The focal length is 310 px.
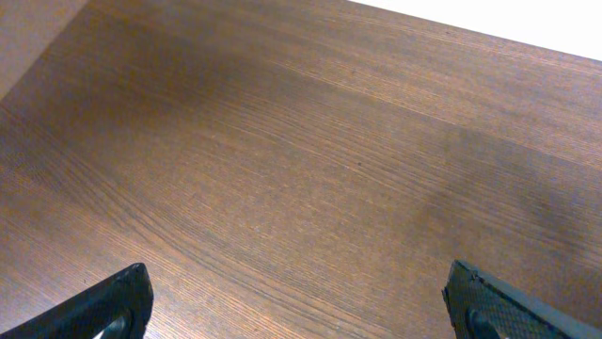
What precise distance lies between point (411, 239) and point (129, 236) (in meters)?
0.321

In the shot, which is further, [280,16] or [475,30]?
[280,16]

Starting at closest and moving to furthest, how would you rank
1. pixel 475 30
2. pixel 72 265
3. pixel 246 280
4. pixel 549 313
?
pixel 549 313 → pixel 246 280 → pixel 72 265 → pixel 475 30

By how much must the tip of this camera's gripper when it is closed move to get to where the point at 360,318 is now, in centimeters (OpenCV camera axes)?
(5.9, 11.2, 20.3)

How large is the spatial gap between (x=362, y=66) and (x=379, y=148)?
12.3 centimetres

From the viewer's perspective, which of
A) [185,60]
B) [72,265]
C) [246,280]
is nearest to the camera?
[246,280]

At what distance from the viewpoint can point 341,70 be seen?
16.19 inches

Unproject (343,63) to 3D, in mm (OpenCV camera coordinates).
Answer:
(57, -145, 415)

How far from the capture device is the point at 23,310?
1.117 ft

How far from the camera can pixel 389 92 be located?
1.280 feet

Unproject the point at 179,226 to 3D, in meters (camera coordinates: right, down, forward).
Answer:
(-0.143, 0.066, 0.355)

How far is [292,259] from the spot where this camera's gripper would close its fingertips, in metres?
0.240

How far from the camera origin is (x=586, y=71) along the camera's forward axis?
1.209ft

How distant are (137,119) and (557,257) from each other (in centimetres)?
51.9

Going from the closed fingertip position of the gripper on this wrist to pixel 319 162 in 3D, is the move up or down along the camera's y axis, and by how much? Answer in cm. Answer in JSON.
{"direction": "up", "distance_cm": 4.3}

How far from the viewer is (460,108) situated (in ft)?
1.213

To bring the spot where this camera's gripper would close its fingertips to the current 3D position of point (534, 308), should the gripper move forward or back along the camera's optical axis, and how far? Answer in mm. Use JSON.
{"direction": "back", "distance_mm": 31}

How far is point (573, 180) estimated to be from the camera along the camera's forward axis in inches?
12.72

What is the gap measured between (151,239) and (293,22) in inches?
14.07

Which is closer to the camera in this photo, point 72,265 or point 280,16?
point 72,265

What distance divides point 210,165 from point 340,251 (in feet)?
0.620

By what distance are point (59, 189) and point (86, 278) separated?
0.421 feet

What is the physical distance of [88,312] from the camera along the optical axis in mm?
68

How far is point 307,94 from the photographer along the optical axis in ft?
1.323

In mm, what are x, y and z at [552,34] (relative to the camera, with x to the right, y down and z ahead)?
(304, -165, 366)

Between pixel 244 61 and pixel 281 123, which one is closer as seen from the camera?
pixel 281 123

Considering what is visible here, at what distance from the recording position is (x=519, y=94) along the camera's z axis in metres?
0.368
